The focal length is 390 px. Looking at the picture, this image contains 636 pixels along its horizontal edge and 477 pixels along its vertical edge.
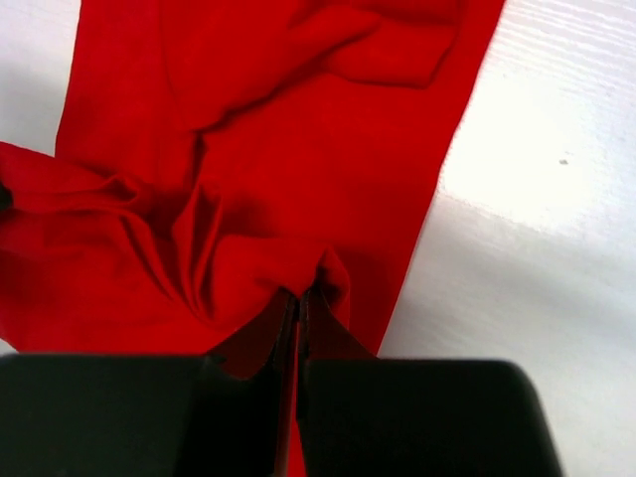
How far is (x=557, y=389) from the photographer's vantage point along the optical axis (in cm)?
17.9

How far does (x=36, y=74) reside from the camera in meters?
0.250

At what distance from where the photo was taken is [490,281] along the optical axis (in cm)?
18.3

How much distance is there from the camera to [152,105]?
21.9cm

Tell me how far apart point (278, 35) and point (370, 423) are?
0.177m

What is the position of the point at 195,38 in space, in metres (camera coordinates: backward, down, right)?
(-0.186, -0.099, -0.059)

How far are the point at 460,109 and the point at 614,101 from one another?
6.1 centimetres

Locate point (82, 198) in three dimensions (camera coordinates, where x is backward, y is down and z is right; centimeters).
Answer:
(-17.7, -2.1, -10.8)

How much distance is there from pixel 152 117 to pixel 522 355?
23.1cm

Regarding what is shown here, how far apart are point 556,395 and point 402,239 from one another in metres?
0.101

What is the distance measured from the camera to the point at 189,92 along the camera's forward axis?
0.654ft

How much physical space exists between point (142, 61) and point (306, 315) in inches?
7.72

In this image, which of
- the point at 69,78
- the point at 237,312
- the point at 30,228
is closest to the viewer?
the point at 237,312

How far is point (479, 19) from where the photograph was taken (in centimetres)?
16.9

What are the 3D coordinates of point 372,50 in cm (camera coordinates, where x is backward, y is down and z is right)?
(-18.0, -9.1, 2.5)

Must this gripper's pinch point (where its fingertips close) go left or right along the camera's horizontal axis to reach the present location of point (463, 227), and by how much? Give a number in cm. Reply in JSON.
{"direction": "right", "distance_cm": 7.5}

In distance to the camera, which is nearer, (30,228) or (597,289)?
(597,289)

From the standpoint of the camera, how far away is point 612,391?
17.3cm

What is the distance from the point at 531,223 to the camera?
17.5 cm

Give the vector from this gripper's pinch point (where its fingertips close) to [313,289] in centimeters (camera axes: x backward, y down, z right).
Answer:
(2.1, -0.2, 0.5)

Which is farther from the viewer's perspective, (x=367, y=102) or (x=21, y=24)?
(x=21, y=24)

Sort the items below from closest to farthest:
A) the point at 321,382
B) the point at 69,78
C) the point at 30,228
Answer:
the point at 321,382 → the point at 30,228 → the point at 69,78

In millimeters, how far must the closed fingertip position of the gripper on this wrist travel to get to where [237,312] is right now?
36

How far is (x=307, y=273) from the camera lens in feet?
0.451

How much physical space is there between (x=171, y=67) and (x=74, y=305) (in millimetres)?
150

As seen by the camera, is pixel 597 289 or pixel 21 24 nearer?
pixel 597 289

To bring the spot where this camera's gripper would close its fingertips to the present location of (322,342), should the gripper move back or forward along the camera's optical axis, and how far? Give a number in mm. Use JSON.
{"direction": "back", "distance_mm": 64}
